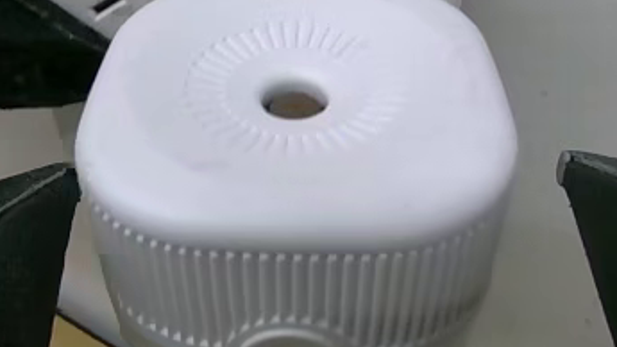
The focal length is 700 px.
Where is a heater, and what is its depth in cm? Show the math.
Location: (297, 185)
Opposite edges: (79, 180), (490, 274)
Apparent size = √((490 − 79)² + (274 − 180)²) = 422 px
Physical size ≈ 5.5 cm
Distance = focal length × physical size / apparent size = 700 × 5.5 / 422 = 9.1 cm
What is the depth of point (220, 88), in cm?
9.9
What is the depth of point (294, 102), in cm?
10.4
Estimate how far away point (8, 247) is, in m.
0.07
